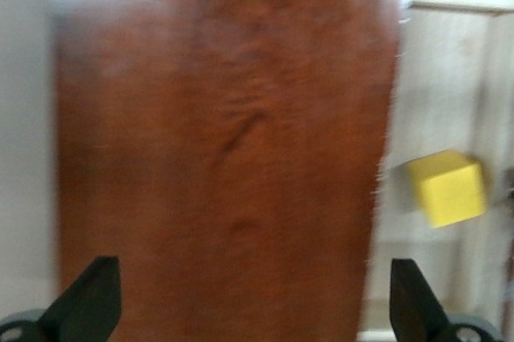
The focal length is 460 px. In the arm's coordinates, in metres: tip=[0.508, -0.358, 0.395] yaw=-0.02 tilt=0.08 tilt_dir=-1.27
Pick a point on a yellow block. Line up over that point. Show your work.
Yellow block: pixel (446, 188)
Spot straight below the gripper: (263, 148)
Offset right in the image ≈ 0.161 m
Offset up in the image ≈ -0.054 m
Image right, in the arm's axes = (cos(yaw), sin(yaw)) = (cos(-0.02), sin(-0.02)) = (1.000, -0.020)
Image up, in the arm's axes = (-sin(yaw), cos(yaw)) = (0.020, 1.000)
Move = offset right * image right + offset up * image up = 0.161 * (1.000, -0.020) + (-0.054) * (0.020, 1.000) = (0.160, -0.057) m
Target = tip + move = (0.508, -0.358) + (0.160, -0.057) = (0.668, -0.415) m
Distance to move = sqrt(0.160^2 + (-0.057)^2) = 0.170 m
Lined up before moving (within 0.02 m)? 0.170 >= 0.02, so no
